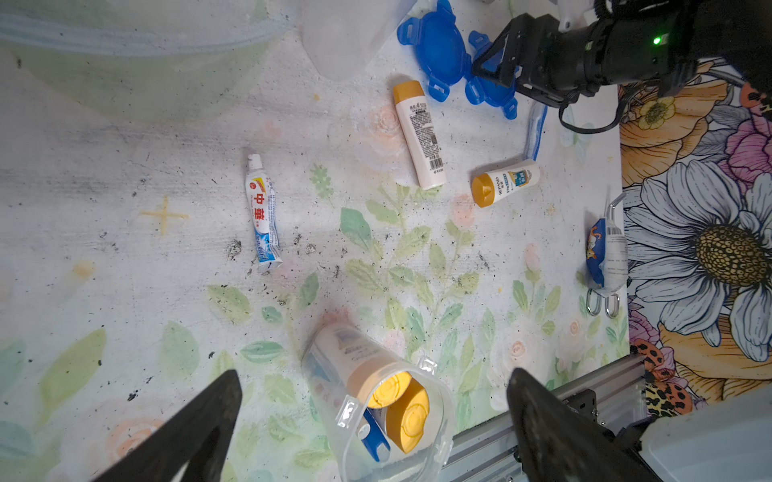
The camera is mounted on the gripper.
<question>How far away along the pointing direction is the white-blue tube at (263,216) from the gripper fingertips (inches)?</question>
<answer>6.4 inches</answer>
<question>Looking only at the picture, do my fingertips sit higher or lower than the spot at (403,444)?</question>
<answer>higher</answer>
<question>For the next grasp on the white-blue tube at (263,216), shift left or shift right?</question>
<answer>left</answer>
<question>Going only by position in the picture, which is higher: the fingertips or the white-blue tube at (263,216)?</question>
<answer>the white-blue tube at (263,216)</answer>
